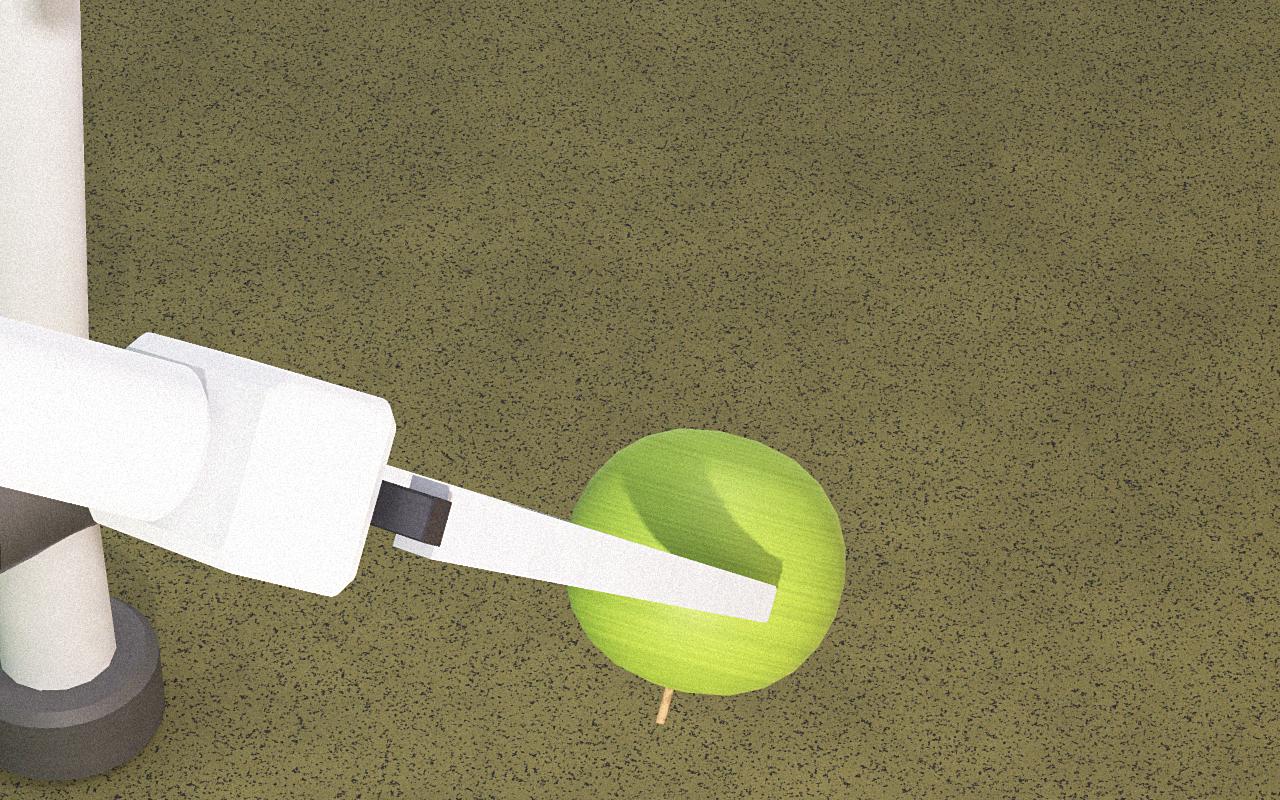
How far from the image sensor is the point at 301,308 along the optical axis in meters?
1.809

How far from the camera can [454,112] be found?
1910 millimetres

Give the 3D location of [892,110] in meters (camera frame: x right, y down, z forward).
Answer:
(0.110, -0.126, 1.904)

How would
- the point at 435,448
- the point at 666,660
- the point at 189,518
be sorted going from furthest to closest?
the point at 435,448
the point at 666,660
the point at 189,518

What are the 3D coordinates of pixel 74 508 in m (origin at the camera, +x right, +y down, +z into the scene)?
(-0.198, 0.038, 1.532)

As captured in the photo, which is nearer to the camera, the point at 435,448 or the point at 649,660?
the point at 649,660

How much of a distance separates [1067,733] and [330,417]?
1.965 ft

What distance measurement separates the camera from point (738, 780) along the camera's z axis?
159.8 centimetres

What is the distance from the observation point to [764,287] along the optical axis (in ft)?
5.950

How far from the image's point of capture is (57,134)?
4.616 ft

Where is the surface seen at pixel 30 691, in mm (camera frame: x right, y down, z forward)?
(-222, 106, 1590)

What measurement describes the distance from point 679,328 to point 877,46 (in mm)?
213

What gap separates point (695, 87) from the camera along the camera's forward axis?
1.920 m

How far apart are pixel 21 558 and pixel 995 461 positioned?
1.340ft

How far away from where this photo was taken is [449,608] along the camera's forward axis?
5.480ft

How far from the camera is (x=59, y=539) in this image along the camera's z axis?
1.541m

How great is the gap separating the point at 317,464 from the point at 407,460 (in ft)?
2.172

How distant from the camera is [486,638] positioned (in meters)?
1.657

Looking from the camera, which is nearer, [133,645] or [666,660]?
[666,660]

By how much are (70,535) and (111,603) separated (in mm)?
82

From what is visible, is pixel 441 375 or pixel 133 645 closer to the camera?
pixel 133 645

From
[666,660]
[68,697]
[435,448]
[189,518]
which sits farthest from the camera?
[435,448]

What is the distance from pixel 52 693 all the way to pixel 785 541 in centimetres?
49.7
